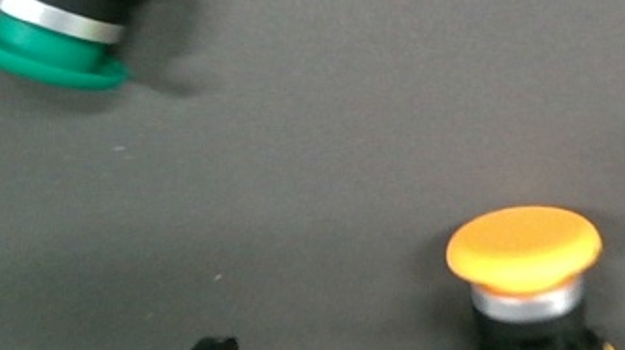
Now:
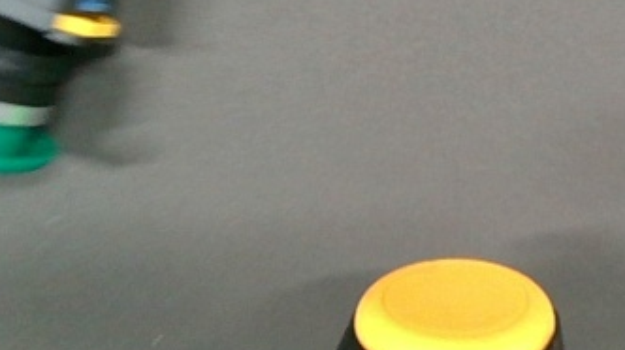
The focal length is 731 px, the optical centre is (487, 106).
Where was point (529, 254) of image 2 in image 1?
[605, 203]
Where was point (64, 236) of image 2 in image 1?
[129, 165]
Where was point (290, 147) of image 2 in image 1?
[362, 81]
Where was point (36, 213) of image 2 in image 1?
[102, 141]
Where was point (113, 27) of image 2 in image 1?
out of view
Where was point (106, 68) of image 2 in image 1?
out of view
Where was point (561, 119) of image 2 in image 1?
out of view
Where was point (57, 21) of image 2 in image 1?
out of view
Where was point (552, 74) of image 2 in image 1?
out of view
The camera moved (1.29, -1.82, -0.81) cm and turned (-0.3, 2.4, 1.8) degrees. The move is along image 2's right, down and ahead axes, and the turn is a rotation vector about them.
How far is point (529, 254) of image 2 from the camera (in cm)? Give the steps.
Same point in image 1: (605, 203)
Lens distortion: small
With the camera's turn undone = (605, 203) rotated by (0.3, -2.4, -1.8) degrees = (577, 195)
Parallax in y = 195 - 254 = -59 px
Pixels from centre = 195 - 106 = 89 px
Depth = (focal length * move down - pixels from centre * move ahead) / parallax = (731 * (-1.82) - 89 * (-0.81)) / (-59) = (-1330.42 - (-72.09)) / (-59) = -1258.33 / (-59) = 21.3 cm
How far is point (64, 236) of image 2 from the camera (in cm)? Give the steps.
Same point in image 1: (129, 165)
Lens distortion: small
With the camera's turn undone = (129, 165) rotated by (0.3, -2.4, -1.8) degrees = (92, 174)
Parallax in y = 174 - 236 = -62 px
Pixels from centre = 174 - 106 = 68 px
Depth = (focal length * move down - pixels from centre * move ahead) / parallax = (731 * (-1.82) - 68 * (-0.81)) / (-62) = (-1330.42 - (-55.08)) / (-62) = -1275.34 / (-62) = 20.6 cm
